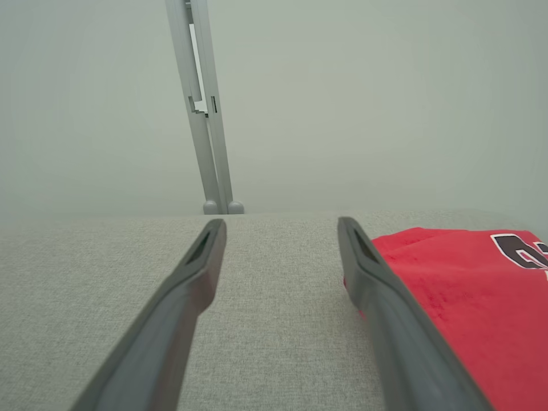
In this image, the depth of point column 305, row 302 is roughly 26.9 cm.
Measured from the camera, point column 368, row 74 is 58.4 cm away.
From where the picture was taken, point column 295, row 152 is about 67.1 cm away.
